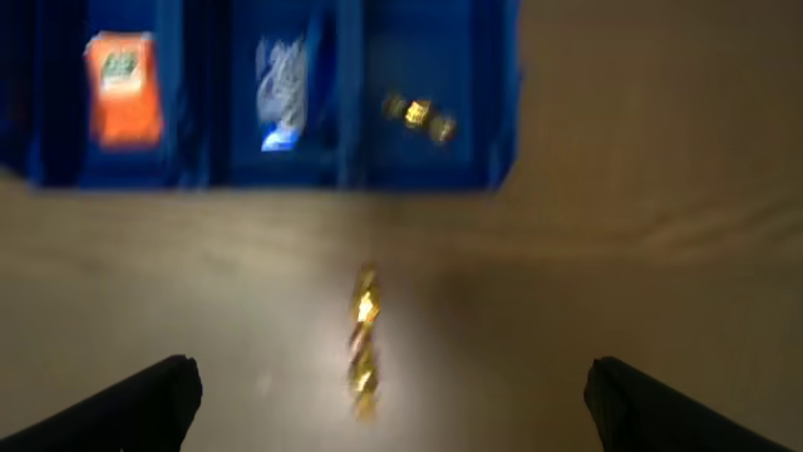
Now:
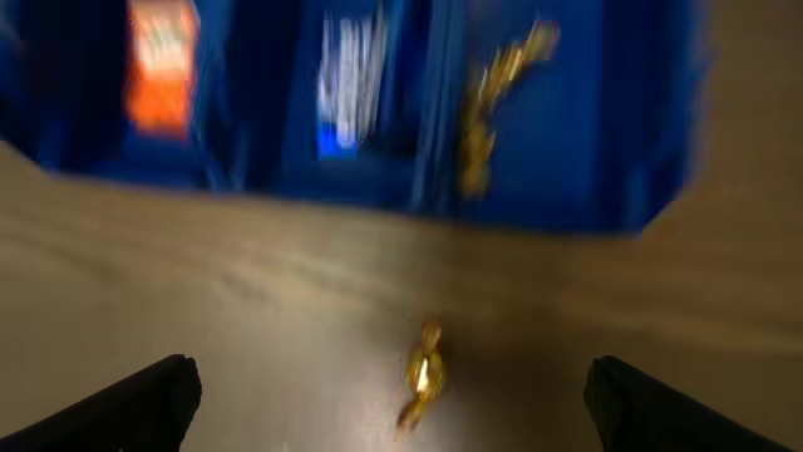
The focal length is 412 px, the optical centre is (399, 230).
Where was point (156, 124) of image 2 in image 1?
[122, 138]
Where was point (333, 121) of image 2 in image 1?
[271, 122]
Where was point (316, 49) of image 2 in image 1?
[251, 65]
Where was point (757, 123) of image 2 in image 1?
[582, 97]
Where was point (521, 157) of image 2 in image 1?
[419, 137]
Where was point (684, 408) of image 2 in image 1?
on the gripper
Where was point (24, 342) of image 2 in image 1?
[33, 329]
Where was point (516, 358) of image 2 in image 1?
[430, 285]
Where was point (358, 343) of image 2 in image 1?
[313, 290]
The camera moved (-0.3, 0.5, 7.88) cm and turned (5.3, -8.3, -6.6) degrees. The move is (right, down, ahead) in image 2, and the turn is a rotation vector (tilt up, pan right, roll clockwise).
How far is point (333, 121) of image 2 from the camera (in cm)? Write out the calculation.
In image 1: (271, 122)
Lens distortion: small
With the camera's turn undone = (271, 122) rotated by (-5.3, 8.3, 6.6) degrees = (346, 155)
Shift in y = 155 - 121 = 34 px
Pixels from centre = 155 - 230 = -75 px
Depth = (focal length · move down - pixels from centre · move ahead) / shift = (412 · 0.5 - (-75) · 7.88) / 34 = (206 - (-591)) / 34 = 797 / 34 = 23.4 cm
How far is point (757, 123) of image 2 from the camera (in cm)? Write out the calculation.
In image 1: (582, 97)
Lens distortion: small
With the camera's turn undone = (582, 97) rotated by (-5.3, 8.3, 6.6) degrees = (666, 155)
Shift in x = 666 - 757 = -91 px
Pixels from centre = 666 - 399 = 267 px
Depth = (focal length · move right - pixels from centre · move ahead) / shift = (412 · (-0.3) - 267 · 7.88) / (-91) = (-123.6 - 2103.96) / (-91) = -2227.56 / (-91) = 24.5 cm
